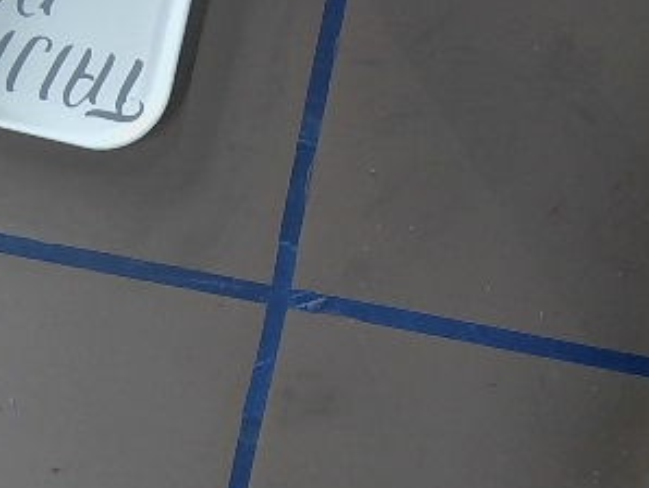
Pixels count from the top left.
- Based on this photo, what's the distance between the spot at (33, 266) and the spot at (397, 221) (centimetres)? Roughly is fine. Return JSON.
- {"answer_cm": 18}
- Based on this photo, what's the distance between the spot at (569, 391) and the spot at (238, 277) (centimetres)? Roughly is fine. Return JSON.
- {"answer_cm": 17}
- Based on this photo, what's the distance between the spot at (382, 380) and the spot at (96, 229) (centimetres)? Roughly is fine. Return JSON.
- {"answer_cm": 16}
